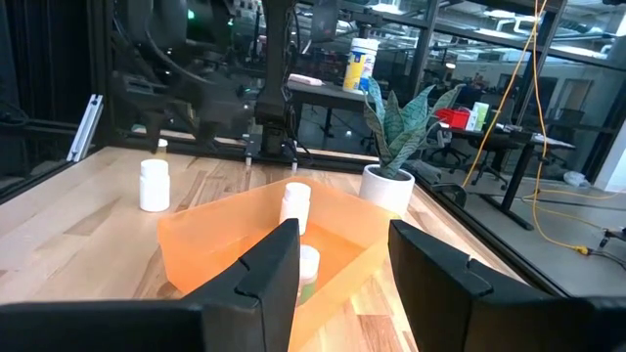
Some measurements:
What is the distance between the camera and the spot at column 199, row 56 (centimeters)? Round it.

38 cm

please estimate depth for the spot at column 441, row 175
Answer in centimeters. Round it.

336 cm

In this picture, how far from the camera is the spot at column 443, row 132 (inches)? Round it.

113 in

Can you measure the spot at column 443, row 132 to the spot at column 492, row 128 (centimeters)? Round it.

40 cm

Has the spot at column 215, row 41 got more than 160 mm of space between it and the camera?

yes

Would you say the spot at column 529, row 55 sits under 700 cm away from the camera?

yes

